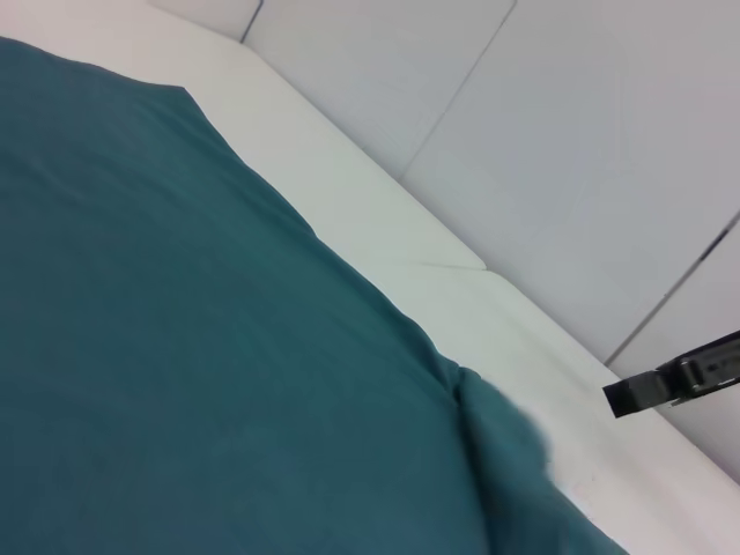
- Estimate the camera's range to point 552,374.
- 71.2 cm
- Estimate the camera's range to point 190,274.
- 45.9 cm
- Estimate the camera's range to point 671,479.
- 65.7 cm
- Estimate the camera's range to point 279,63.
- 114.3 cm
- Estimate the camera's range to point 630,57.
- 83.0 cm
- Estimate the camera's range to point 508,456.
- 48.4 cm
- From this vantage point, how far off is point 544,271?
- 90.2 cm
